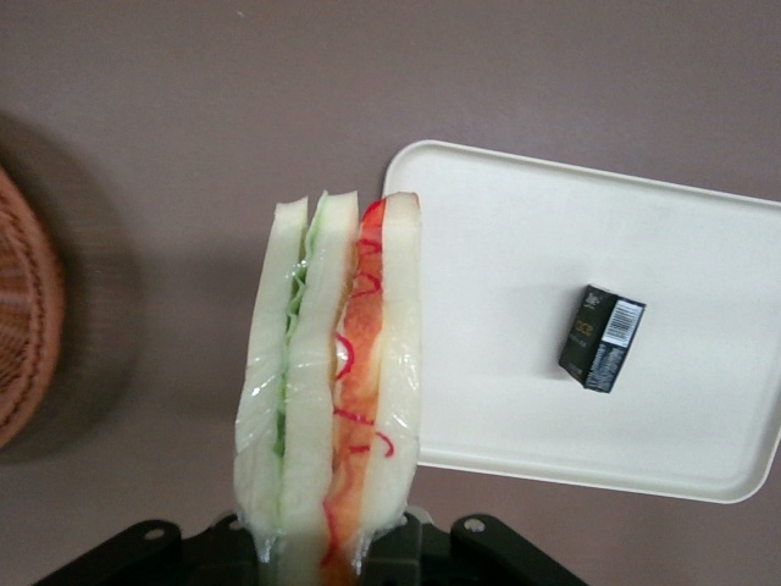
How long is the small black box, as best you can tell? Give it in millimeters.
It measures roughly 72mm.

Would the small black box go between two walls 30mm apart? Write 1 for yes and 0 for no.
0

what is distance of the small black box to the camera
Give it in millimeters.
Estimated at 349mm.

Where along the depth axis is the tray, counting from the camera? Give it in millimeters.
Roughly 382mm.

